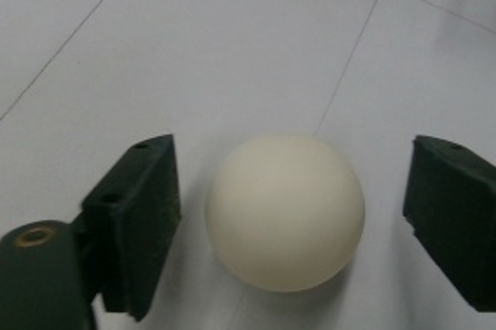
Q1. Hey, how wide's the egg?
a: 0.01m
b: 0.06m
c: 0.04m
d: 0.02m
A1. c

